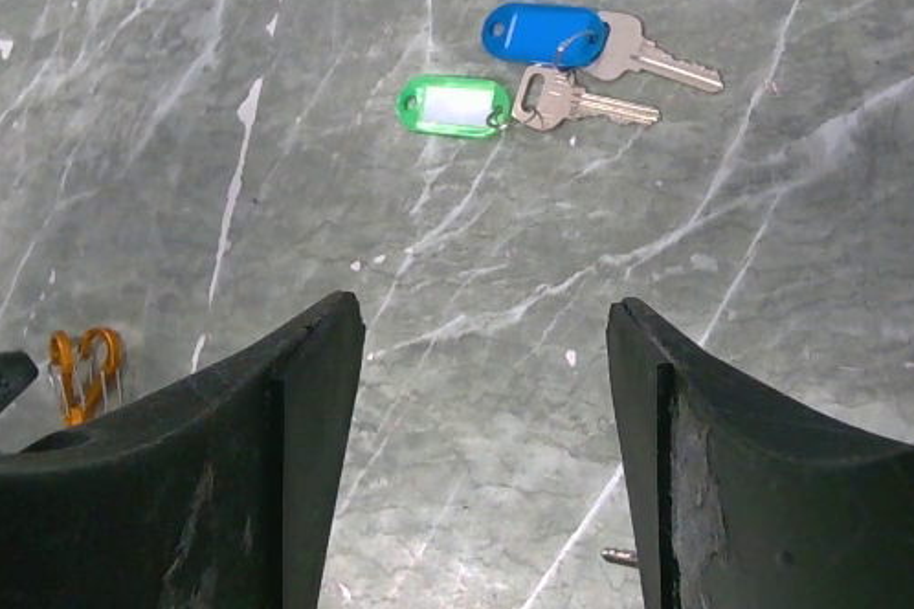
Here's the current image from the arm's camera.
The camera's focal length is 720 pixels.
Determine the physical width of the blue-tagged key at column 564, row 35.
The true width of the blue-tagged key at column 564, row 35 is 2 centimetres.
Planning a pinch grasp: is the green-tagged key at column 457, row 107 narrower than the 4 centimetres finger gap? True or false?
True
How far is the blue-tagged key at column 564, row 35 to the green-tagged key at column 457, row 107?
The estimated distance from the green-tagged key at column 457, row 107 to the blue-tagged key at column 564, row 35 is 5 centimetres.
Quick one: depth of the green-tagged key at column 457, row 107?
The picture puts the green-tagged key at column 457, row 107 at a depth of 27 centimetres.
